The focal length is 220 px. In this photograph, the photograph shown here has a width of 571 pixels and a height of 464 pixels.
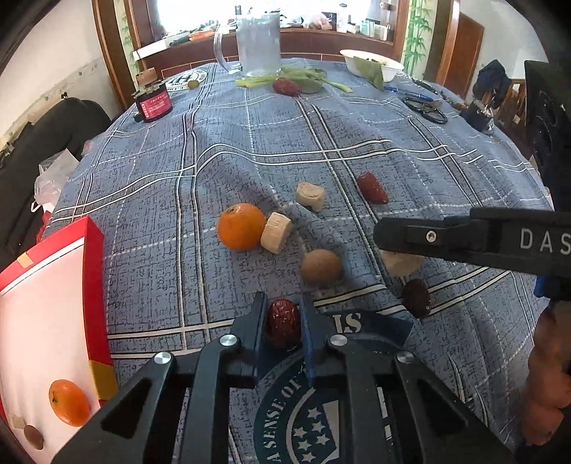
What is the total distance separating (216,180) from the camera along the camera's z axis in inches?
7.16

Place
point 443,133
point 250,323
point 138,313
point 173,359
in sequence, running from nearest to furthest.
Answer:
point 173,359 < point 250,323 < point 138,313 < point 443,133

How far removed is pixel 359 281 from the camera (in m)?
0.12

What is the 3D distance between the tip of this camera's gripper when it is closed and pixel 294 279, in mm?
15

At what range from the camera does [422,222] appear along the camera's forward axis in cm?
9.4

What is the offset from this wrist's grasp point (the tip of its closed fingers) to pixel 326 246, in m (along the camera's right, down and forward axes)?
(0.028, -0.032, 0.007)

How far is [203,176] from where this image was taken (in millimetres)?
187

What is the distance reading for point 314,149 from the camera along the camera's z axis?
21.0 cm

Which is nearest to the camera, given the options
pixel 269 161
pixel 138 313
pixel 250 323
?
pixel 250 323

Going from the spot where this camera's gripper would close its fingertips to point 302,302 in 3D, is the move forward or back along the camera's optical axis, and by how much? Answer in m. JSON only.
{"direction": "back", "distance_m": 0.020}

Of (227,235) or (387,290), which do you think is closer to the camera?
(387,290)

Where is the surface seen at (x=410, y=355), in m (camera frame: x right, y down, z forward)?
(0.047, 0.042, 0.064)

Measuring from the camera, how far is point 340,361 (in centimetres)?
7.0

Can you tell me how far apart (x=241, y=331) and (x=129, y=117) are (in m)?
0.42

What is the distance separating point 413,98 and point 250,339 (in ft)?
1.62

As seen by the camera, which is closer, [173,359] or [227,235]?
[173,359]

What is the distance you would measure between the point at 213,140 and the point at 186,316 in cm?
15.9

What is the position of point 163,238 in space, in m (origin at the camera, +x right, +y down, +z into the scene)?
(-0.094, -0.002, 0.156)

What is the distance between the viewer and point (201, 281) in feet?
0.45

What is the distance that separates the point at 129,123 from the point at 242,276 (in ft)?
1.17

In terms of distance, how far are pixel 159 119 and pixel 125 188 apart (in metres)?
0.17

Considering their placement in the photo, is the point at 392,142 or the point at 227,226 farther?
the point at 392,142

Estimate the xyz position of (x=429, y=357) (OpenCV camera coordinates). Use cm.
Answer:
(8.1, 6.4, 8.8)

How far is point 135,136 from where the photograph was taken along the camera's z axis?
0.25 meters

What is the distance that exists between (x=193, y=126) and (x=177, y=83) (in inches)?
11.51

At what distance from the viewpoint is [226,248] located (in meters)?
0.15

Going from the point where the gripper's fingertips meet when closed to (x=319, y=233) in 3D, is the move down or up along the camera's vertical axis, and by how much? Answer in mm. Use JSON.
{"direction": "up", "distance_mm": 40}
